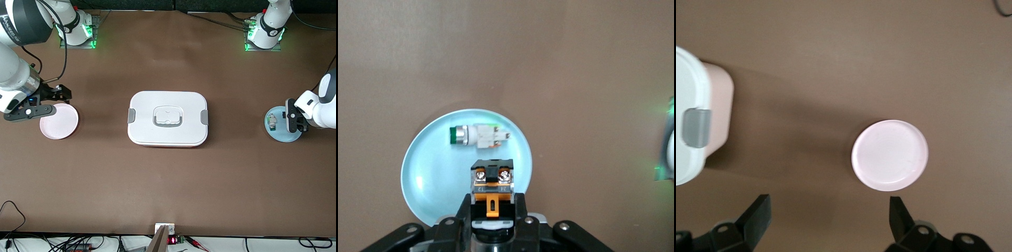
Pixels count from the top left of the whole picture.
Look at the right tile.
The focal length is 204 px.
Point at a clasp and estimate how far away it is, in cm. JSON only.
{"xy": [695, 127], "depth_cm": 32.3}
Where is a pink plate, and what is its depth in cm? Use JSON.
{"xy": [889, 155], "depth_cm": 51.0}
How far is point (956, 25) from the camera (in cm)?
45.2
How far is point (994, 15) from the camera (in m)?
0.450
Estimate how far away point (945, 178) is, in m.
0.534
